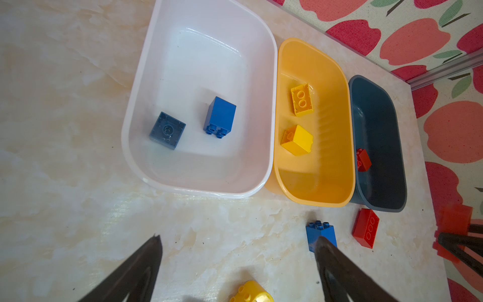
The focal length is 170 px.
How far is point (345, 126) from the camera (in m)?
0.303
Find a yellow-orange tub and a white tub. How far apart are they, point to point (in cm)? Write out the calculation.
Yellow-orange tub: at (313, 183), depth ≈ 32.0 cm
White tub: at (209, 65), depth ≈ 26.9 cm
Offset in the image plane ≈ 26.5 cm
Depth offset = 32.0 − 26.9 = 5.1 cm
Straight-line distance = √(offset in the image plane² + depth offset²) = √(26.5² + 5.1²) = 27.0 cm
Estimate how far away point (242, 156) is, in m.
0.263
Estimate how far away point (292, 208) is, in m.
0.294
